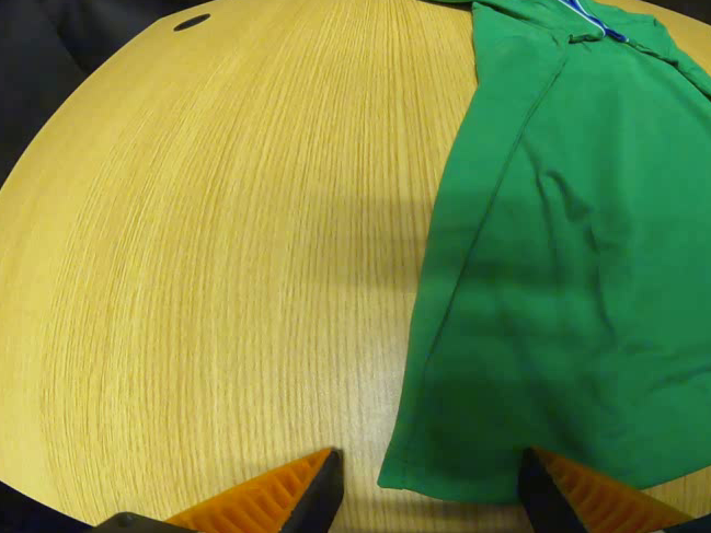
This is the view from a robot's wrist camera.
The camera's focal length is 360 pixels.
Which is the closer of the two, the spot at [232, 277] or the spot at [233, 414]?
spot at [233, 414]
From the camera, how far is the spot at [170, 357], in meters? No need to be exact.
0.16
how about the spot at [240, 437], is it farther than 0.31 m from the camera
no
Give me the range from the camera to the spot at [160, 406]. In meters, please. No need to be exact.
0.15
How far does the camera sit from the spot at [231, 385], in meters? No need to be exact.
0.15
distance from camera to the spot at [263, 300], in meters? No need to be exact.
0.16
